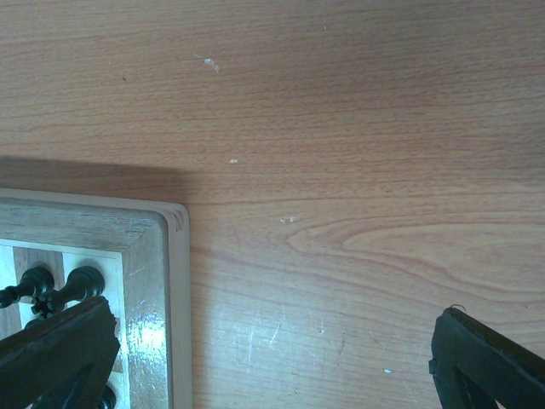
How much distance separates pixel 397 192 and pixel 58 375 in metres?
0.134

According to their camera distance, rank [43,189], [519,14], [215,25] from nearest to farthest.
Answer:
[519,14] < [215,25] < [43,189]

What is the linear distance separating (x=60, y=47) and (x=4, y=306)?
0.129 meters

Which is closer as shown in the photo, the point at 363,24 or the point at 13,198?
the point at 363,24

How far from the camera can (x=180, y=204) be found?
0.558 ft

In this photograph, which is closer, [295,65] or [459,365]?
[459,365]

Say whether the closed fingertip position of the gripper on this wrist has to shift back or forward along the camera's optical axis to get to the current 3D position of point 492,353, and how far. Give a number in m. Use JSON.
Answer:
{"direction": "back", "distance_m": 0.028}

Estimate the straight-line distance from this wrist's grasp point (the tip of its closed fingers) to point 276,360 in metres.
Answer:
0.093

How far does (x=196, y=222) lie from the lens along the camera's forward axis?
171 mm

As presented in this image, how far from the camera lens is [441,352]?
0.290 feet

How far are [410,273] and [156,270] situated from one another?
0.117 metres

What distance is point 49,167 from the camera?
0.183m

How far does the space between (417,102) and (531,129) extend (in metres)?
0.045

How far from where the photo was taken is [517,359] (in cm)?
6.3

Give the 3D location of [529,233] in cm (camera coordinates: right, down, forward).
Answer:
(10.8, 1.2, 13.9)

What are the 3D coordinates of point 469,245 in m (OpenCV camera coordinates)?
(0.086, 0.018, 0.145)

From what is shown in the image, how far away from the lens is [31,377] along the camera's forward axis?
63 mm

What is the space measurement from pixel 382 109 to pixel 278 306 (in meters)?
0.106

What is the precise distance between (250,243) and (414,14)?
0.123m

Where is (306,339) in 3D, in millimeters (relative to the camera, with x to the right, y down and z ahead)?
(17, 69, 169)

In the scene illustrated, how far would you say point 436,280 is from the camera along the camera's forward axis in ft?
0.495

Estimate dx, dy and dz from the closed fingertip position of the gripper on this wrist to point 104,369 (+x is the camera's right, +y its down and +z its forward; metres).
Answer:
(-0.046, 0.010, -0.007)

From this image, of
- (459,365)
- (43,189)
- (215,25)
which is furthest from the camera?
(43,189)

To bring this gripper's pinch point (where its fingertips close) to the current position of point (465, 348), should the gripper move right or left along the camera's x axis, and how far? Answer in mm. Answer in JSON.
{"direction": "right", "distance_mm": 44}

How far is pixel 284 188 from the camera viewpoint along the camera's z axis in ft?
0.519

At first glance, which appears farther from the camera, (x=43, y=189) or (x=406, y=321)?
(x=43, y=189)

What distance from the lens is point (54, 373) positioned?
7.0cm
